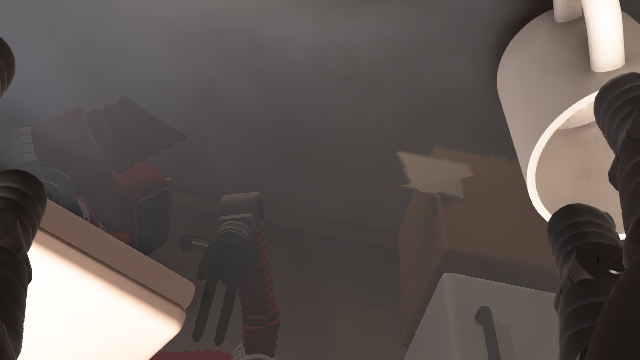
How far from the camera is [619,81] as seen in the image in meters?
0.123

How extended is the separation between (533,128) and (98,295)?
0.296 m

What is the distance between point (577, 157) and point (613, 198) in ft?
0.107

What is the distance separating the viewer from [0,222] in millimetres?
120

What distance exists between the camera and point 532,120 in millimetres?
208

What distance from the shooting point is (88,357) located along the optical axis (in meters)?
0.411

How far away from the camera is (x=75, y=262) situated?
362 mm

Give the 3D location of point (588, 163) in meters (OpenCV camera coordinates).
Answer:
(0.126, -0.008, 0.257)

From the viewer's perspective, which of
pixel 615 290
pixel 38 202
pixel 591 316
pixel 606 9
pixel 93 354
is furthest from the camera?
pixel 93 354

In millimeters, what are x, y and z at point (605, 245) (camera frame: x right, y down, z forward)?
(67, 15, 129)

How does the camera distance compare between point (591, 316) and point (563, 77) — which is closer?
point (591, 316)

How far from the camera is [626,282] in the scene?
68mm

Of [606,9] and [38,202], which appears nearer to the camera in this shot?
[38,202]

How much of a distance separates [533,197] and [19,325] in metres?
0.177

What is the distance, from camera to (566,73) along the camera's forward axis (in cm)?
20.4

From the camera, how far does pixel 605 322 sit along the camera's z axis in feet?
0.212

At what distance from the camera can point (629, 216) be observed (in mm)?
89

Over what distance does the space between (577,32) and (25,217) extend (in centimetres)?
20.8

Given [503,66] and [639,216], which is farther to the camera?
[503,66]

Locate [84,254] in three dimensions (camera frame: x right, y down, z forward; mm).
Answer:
(-159, 50, 371)

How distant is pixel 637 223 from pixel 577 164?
19.1cm

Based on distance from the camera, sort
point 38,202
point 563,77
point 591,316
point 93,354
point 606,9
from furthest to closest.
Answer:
point 93,354, point 563,77, point 606,9, point 38,202, point 591,316
